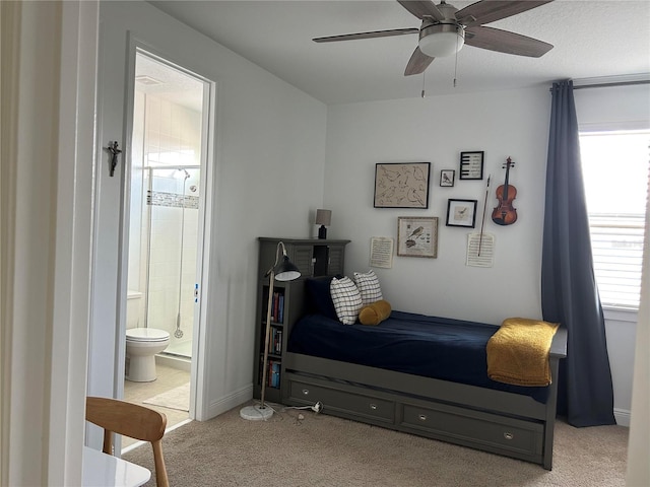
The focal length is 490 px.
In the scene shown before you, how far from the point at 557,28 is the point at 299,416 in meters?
2.99

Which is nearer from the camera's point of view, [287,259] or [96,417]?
[96,417]

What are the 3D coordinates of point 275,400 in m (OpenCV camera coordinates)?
(-0.38, 1.22, 3.80)

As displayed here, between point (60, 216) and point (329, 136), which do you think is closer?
point (60, 216)

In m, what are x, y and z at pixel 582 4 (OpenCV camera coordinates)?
(1.33, -1.23, 2.51)

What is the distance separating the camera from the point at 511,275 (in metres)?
4.04

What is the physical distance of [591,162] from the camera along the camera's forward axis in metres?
3.83

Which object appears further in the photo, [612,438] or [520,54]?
[612,438]

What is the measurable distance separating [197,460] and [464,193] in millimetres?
2926

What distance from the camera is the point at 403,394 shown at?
3348 mm

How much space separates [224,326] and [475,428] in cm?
185

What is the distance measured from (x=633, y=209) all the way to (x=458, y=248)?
1332 millimetres

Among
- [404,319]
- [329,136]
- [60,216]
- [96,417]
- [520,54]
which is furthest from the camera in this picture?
[329,136]

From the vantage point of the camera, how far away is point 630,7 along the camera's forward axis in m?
2.52

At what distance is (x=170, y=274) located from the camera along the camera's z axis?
4789 millimetres

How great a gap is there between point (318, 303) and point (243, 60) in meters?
1.92

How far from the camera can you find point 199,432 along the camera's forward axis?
321 cm

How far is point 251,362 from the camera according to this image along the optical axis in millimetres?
3904

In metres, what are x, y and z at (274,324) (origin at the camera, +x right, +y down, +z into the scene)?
(-0.39, 0.63, 3.80)

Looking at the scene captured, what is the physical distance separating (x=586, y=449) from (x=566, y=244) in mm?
1448

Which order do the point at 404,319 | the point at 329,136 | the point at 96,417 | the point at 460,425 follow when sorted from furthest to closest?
1. the point at 329,136
2. the point at 404,319
3. the point at 460,425
4. the point at 96,417

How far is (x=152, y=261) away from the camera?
4.68m

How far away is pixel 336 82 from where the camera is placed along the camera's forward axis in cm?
404
